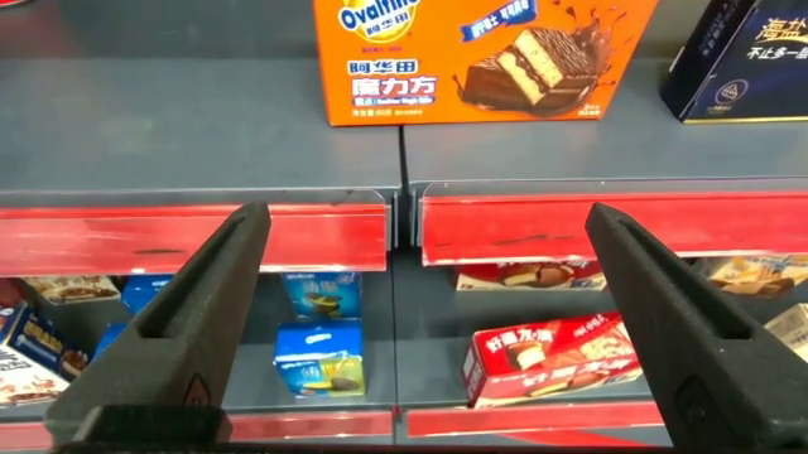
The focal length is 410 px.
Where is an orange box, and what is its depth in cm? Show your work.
Pixel: (486, 57)
Opposite edges: (321, 63), (628, 63)
Size in the image = 628 - 321 = 307 px
Physical size ≈ 17.9 cm
Distance from the camera = focal length * physical size / size in the image = 410 * 17.9 / 307 = 23.9 cm
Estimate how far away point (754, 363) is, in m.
0.070
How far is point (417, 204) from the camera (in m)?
0.238
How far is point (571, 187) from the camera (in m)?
0.235
